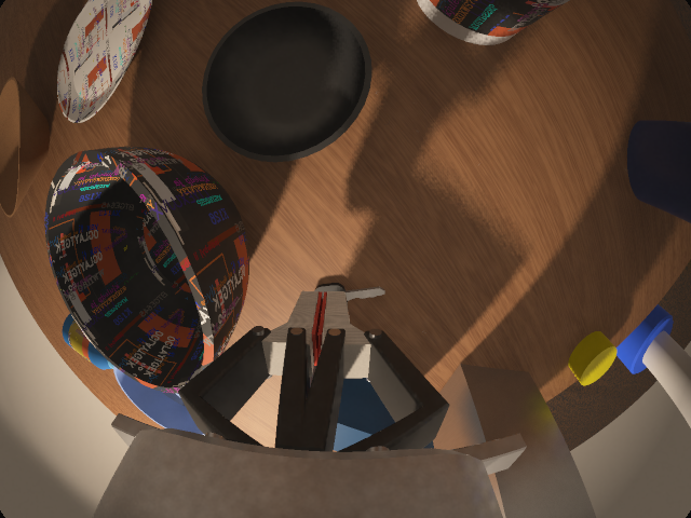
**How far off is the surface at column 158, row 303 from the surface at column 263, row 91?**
Approximately 16 centimeters

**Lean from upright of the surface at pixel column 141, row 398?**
Approximately 2 deg

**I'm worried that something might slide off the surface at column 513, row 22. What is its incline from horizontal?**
Approximately 90 deg

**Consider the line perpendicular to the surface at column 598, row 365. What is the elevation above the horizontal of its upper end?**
Approximately 90 deg

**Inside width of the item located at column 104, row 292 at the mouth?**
Approximately 12 centimeters

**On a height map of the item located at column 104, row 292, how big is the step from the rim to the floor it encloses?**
Approximately 8 centimeters

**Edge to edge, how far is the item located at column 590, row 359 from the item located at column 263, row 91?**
Approximately 26 centimeters

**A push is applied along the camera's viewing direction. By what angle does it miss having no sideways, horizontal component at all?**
Approximately 23 deg

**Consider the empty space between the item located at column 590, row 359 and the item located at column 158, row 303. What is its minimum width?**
Approximately 28 centimeters

